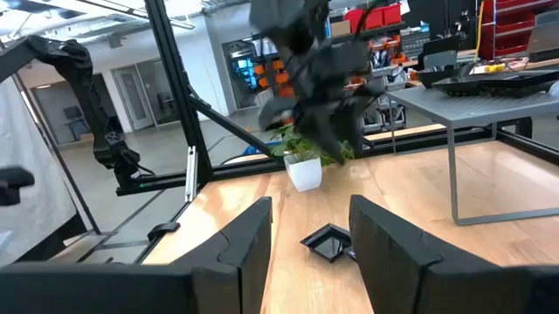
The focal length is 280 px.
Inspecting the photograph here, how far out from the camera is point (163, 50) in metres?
0.643

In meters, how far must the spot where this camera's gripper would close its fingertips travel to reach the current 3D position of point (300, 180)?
0.462

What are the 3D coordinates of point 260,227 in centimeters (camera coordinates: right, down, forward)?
(-0.6, 1.9, 7.9)

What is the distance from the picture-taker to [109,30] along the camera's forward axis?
14.257ft

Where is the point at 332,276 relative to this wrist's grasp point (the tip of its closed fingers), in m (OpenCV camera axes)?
(0.052, 0.124, 0.235)

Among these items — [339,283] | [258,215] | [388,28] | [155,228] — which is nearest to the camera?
[258,215]

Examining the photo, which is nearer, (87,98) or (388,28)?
(87,98)

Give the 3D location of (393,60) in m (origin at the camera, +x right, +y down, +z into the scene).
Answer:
(0.814, -0.711, 2.041)

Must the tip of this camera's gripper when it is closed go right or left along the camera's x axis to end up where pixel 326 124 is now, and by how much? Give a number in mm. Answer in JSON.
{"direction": "right", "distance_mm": 43}

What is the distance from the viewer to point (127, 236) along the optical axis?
2.206m

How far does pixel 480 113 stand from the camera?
34.5 cm

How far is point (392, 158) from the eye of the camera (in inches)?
25.67

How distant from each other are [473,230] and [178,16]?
5155mm

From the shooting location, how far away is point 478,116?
0.340m

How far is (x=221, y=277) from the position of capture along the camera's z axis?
0.048m

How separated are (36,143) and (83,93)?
1893 millimetres

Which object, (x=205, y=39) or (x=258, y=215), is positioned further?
(x=205, y=39)

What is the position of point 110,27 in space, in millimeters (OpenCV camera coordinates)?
(-2627, -2031, 4340)

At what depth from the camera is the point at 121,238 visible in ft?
7.191

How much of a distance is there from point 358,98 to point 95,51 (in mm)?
5283

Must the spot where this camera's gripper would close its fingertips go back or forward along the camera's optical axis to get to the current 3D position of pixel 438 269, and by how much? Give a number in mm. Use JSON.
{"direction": "back", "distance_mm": 53}

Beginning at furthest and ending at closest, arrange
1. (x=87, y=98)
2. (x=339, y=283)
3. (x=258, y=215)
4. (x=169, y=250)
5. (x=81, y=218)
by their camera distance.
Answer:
1. (x=81, y=218)
2. (x=87, y=98)
3. (x=169, y=250)
4. (x=339, y=283)
5. (x=258, y=215)

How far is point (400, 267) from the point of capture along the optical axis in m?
0.068

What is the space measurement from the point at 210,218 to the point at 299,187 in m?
0.184

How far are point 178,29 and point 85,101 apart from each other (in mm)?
4488

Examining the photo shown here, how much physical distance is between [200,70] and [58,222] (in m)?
3.218

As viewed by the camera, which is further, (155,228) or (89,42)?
(89,42)
